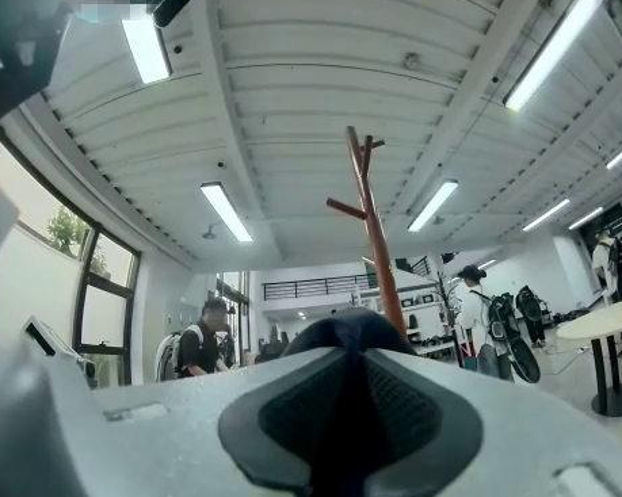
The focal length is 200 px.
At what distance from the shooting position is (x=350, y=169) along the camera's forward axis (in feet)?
7.263

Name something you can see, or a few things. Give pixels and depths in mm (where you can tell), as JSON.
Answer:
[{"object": "coat rack", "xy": [376, 229], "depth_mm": 389}, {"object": "cap", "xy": [342, 331]}]

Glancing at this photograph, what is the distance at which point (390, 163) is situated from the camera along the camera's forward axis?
2100 mm

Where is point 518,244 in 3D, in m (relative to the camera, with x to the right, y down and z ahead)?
(5.226, -0.117, 3.566)

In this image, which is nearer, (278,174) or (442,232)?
(278,174)

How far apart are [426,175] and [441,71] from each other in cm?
113.7

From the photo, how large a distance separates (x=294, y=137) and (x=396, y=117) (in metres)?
0.963

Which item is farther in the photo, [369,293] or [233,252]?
[233,252]

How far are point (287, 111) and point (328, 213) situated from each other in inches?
63.77

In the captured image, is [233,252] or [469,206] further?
[233,252]

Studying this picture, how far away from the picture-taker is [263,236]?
131.00 inches

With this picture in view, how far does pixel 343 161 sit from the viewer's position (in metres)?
2.109

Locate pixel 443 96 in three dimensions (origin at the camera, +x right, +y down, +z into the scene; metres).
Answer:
(1.091, -1.369, 1.304)

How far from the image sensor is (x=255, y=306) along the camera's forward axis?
5.702 meters

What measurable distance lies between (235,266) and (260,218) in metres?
1.753

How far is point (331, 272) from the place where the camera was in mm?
5974

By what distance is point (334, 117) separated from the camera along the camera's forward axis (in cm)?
161.8

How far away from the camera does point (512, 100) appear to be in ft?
2.836
